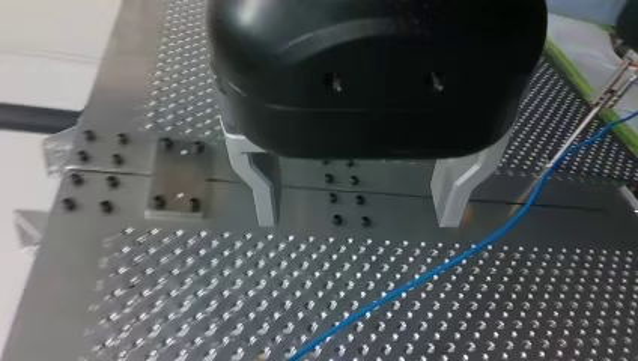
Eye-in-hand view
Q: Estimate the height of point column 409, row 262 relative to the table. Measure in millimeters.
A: It's 0 mm up.
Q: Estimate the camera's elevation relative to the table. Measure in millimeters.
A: The camera is at 329 mm.
